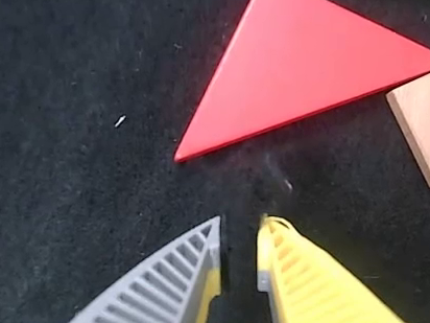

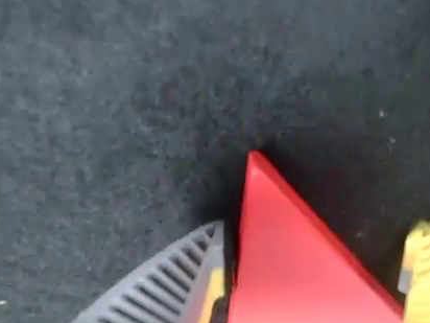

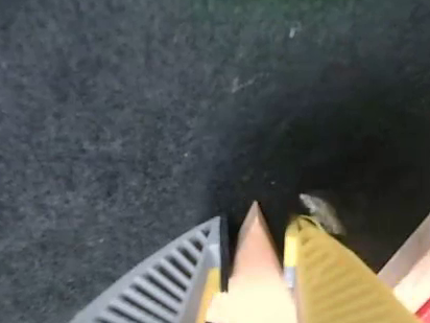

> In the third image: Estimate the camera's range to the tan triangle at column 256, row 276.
It's roughly 11.7 centimetres from the lens.
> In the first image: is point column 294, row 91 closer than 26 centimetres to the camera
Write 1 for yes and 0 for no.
1
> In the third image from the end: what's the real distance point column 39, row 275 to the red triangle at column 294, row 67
Approximately 10.2 centimetres.
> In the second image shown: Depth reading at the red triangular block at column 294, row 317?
The camera is 11.3 centimetres from the red triangular block at column 294, row 317.
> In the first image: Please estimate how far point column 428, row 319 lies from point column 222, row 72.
Straight line: 10.2 centimetres.
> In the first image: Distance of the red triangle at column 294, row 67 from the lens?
About 14.7 centimetres.
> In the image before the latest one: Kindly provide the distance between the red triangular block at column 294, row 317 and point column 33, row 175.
About 6.7 centimetres, straight-line.
